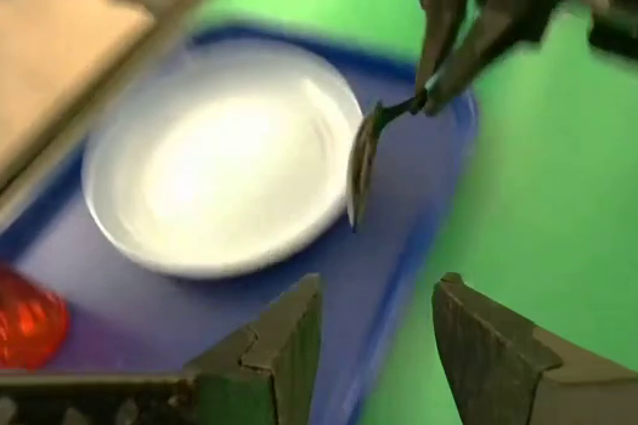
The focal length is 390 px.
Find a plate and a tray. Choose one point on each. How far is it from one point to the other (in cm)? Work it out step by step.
Plate: pixel (218, 152), depth ≈ 38.5 cm
Tray: pixel (150, 317), depth ≈ 32.2 cm
Offset across the image ≈ 15.2 cm
Depth offset = 38.5 - 32.2 = 6.3 cm
Distance = √(offset across the image² + depth offset²) = √(15.2² + 6.3²) = 16.5 cm
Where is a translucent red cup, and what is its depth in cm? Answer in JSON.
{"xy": [10, 319], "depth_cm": 28.5}
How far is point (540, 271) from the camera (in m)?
0.318
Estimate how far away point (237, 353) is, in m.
0.063
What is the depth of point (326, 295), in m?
0.320
